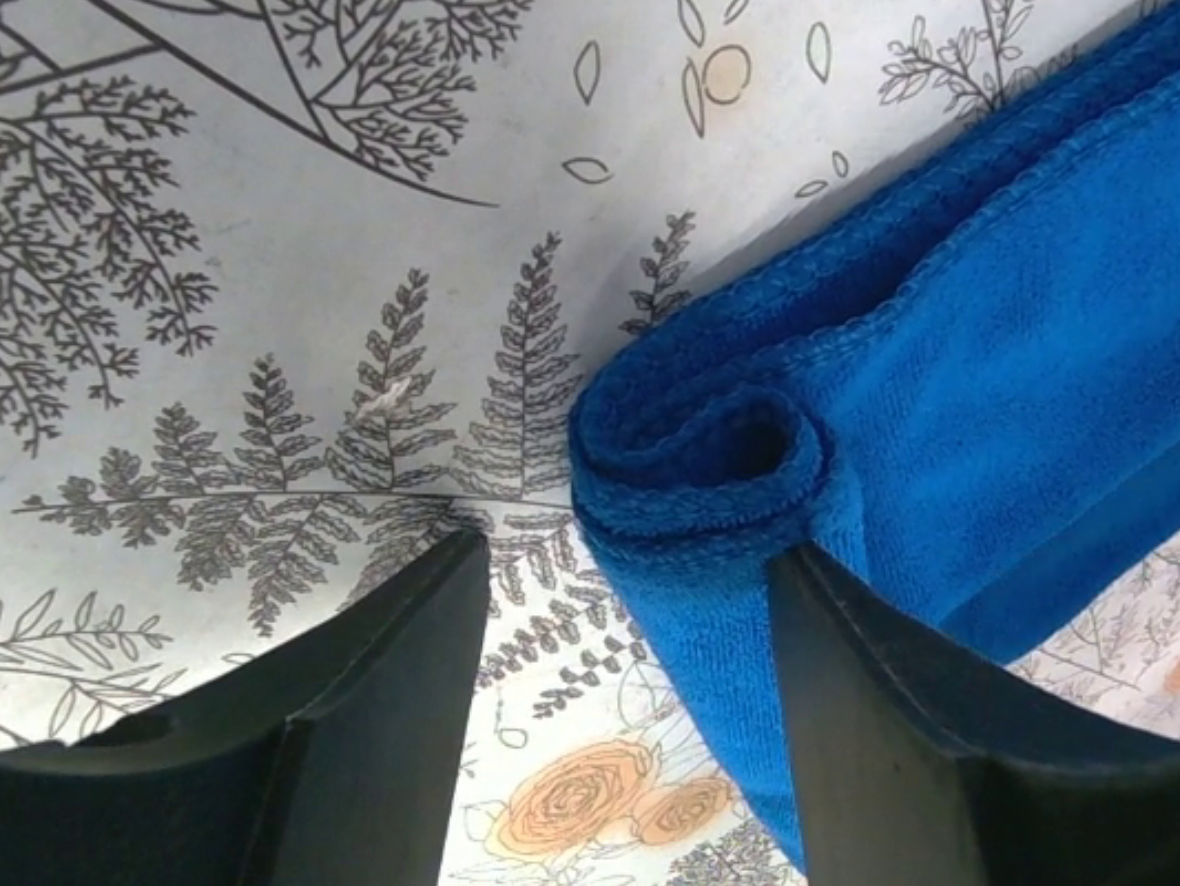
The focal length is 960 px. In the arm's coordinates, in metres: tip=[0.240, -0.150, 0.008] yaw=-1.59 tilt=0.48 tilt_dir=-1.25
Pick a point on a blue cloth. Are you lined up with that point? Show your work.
Blue cloth: at (1101, 311)
Spot straight below the gripper: (622, 549)
Gap right in the picture ≈ 0.094 m
Gap up in the picture ≈ 0.017 m
Picture right, in the arm's axes = (cos(yaw), sin(yaw)) = (cos(-1.59), sin(-1.59)) = (-0.019, -1.000)
Picture up, in the arm's axes = (-sin(yaw), cos(yaw)) = (1.000, -0.019)
Move = gap right × picture right + gap up × picture up = 0.094 × (-0.019, -1.000) + 0.017 × (1.000, -0.019) = (0.015, -0.094) m
Goal = tip + move = (0.240, -0.150) + (0.015, -0.094) = (0.255, -0.244) m
Distance to move = √(0.015² + (-0.094)²) = 0.095 m
Lined up (within 0.02 m)? 0.095 ≥ 0.02, so no
